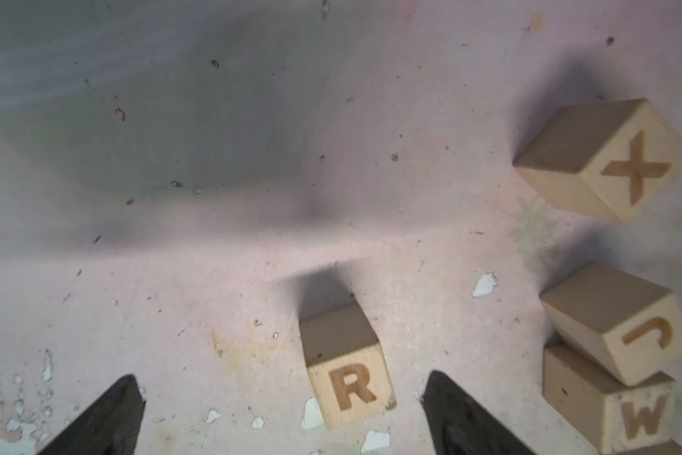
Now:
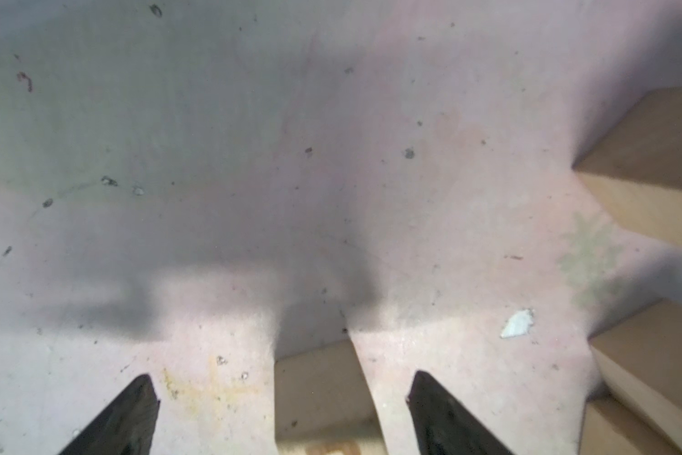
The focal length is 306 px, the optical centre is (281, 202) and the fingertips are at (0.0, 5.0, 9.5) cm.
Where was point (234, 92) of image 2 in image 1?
[268, 117]
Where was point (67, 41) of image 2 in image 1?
[152, 85]
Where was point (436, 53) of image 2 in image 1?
[409, 87]
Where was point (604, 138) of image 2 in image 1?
[533, 142]
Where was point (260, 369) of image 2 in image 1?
[287, 329]
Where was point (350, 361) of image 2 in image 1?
[358, 314]
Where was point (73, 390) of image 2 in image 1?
[140, 352]
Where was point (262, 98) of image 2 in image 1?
[288, 120]
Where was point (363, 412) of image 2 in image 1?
[371, 344]
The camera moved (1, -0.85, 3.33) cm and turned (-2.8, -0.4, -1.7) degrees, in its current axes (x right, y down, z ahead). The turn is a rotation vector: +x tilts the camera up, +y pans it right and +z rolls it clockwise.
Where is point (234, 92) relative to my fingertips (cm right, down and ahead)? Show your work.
Same point in image 1: (268, 117)
Lens distortion: small
With the camera's turn undone = (268, 117) rotated by (2.8, 0.4, 1.7) degrees = (273, 100)
Parallax in x = 273 - 234 = 39 px
Pixels from centre = 273 - 281 = -8 px
Depth = (focal length × move right - pixels from centre × move ahead) / parallax = (306 × 1 - (-8) × 3.33) / 39 = (306 - (-26.64)) / 39 = 332.64 / 39 = 8.5 cm
Right of the camera ≈ -1.3 cm
Down from the camera ≈ -2.9 cm
Offset = (right, down, depth) - fingertips = (-1.3, -2.9, 8.5) - (0.0, 5.0, 9.5) = (-1.3, -7.9, -1.0) cm
Is that point where the fingertips would close? no
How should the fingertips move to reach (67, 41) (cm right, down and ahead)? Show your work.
Same point in image 1: (152, 85)
Lens distortion: small
With the camera's turn undone = (152, 85) rotated by (2.8, 0.4, 1.7) degrees = (156, 64)
Parallax in x = 156 - 67 = 89 px
Pixels from centre = 156 - 281 = -125 px
Depth = (focal length × move right - pixels from centre × move ahead) / parallax = (306 × 1 - (-125) × 3.33) / 89 = (306 - (-416.25)) / 89 = 722.25 / 89 = 8.1 cm
Right of the camera ≈ -5.7 cm
Down from the camera ≈ -4.0 cm
Offset = (right, down, depth) - fingertips = (-5.7, -4.0, 8.1) - (0.0, 5.0, 9.5) = (-5.7, -9.0, -1.4) cm
Is that point where the fingertips would close? no
